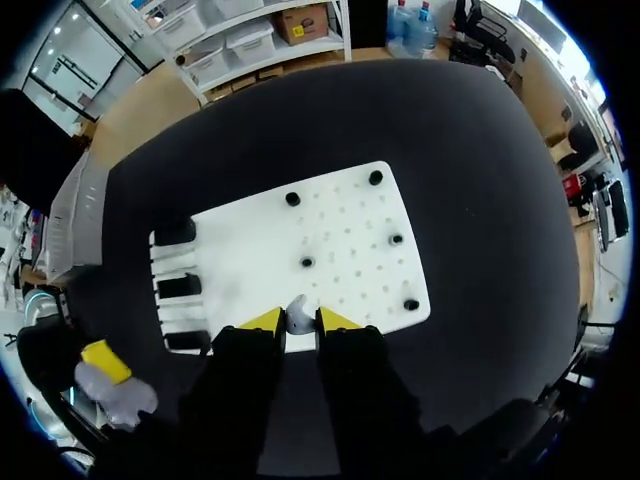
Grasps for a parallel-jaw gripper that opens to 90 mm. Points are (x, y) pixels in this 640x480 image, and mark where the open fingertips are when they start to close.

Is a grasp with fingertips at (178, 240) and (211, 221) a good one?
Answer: No

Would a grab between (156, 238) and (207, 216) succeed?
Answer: Yes

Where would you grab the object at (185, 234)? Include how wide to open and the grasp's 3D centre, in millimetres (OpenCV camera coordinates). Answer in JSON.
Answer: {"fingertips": [[179, 215], [180, 255]], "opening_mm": 46, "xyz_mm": [-144, 2, 207]}

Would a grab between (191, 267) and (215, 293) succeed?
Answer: Yes

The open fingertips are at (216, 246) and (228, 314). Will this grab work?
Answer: No

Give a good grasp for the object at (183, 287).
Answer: [[182, 267], [189, 306]]

